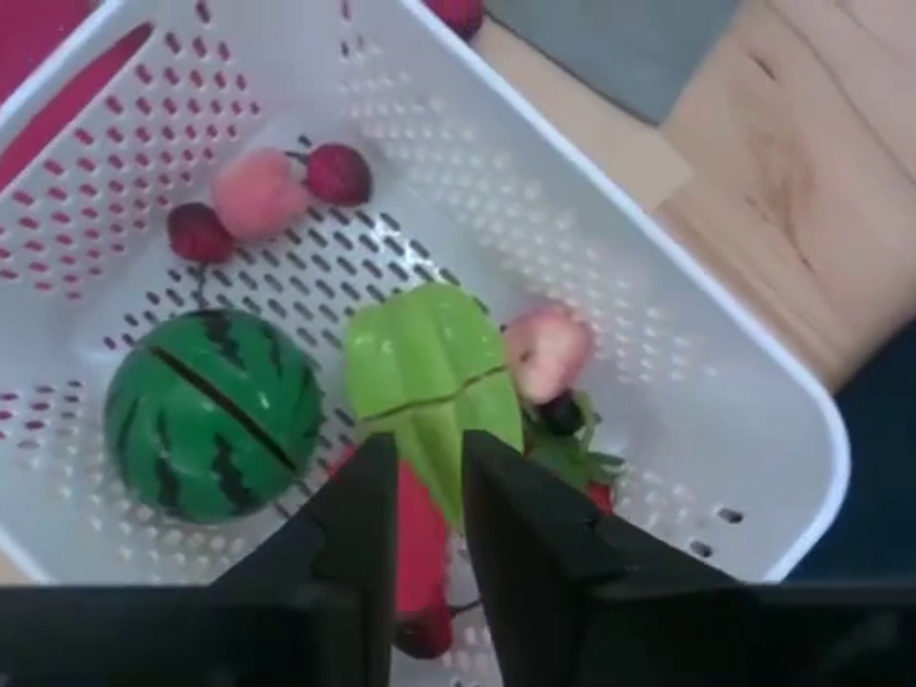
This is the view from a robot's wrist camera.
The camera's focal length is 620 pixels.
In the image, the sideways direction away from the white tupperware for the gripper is left.
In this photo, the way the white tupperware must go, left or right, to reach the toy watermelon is left.
